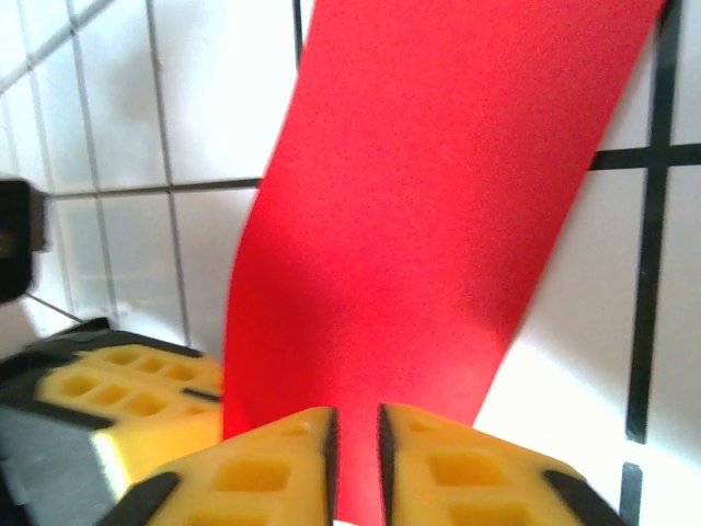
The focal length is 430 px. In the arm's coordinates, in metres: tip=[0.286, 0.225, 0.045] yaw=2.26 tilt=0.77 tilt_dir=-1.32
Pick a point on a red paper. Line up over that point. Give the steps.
Red paper: pixel (438, 197)
Going straight down, the gripper lands at: (450, 371)
Error right in the picture ~ -0.003 m
Error up in the picture ~ 0.048 m
Picture right, in the arm's axes = (cos(yaw), sin(yaw)) = (cos(2.26), sin(2.26)) = (-0.636, 0.772)
Picture up, in the arm's axes = (-sin(yaw), cos(yaw)) = (-0.772, -0.636)
Move = error right * picture right + error up * picture up = -0.003 * (-0.636, 0.772) + 0.048 * (-0.772, -0.636) = (-0.035, -0.033) m
Goal = tip + move = (0.286, 0.225) + (-0.035, -0.033) = (0.251, 0.192) m
Distance to move = sqrt((-0.035)**2 + (-0.033)**2) = 0.048 m
Lined up to begin with (within 0.02 m)? 0.048 >= 0.02, so no
